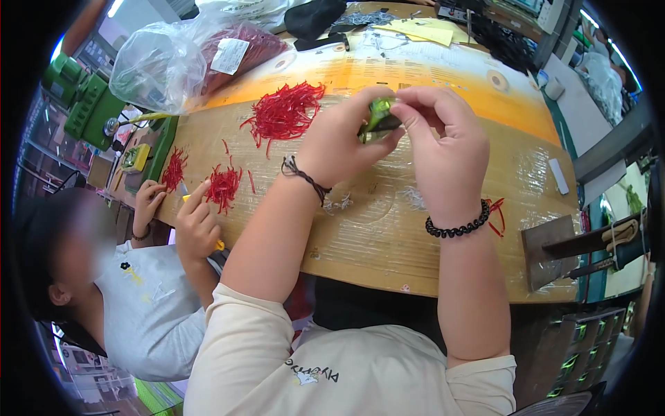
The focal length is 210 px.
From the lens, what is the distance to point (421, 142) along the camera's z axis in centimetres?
16.1

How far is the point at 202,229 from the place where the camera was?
10.76 inches

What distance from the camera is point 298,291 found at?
809mm

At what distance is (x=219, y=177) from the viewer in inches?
13.93

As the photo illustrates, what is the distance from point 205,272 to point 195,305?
11.4 centimetres

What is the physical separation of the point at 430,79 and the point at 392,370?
51.1 cm

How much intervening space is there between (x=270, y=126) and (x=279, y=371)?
389 millimetres

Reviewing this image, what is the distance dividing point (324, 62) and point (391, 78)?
0.16 m

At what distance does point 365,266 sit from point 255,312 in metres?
0.16

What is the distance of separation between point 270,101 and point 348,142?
0.880ft

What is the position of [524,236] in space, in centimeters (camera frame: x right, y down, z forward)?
(29.0, 3.3, 24.3)

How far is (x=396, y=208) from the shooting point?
11.64 inches

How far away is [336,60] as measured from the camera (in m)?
0.39

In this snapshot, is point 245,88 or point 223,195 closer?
point 223,195

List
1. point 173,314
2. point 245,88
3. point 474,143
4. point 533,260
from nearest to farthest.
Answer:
point 474,143 → point 533,260 → point 173,314 → point 245,88

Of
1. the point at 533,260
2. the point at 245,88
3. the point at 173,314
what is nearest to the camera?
the point at 533,260

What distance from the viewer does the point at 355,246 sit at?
293mm

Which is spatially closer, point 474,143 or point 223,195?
point 474,143

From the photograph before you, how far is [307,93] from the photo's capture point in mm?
365

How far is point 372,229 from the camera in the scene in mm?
294

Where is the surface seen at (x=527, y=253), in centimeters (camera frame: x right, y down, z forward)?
(29.3, 6.0, 23.4)

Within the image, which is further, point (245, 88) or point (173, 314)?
point (245, 88)

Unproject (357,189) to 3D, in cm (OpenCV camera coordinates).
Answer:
(2.4, -3.8, 31.0)
